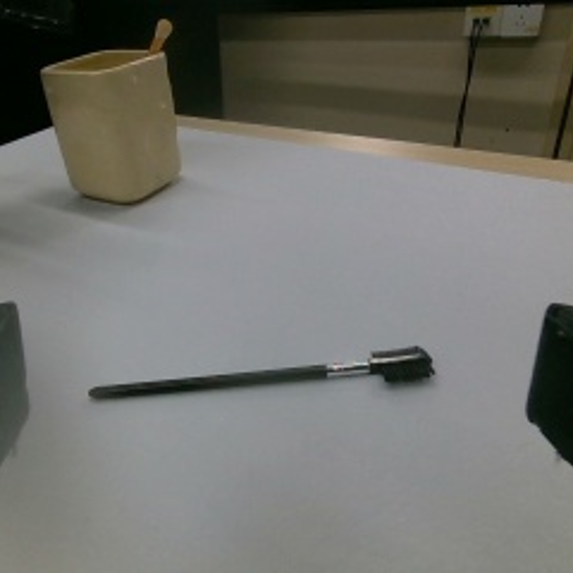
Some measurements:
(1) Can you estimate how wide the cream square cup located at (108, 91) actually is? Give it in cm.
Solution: 9.7 cm
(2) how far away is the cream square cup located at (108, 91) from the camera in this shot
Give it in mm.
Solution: 386 mm
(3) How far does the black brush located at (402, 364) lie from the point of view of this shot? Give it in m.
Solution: 0.239 m
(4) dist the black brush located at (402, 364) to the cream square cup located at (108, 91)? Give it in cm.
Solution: 28.8 cm
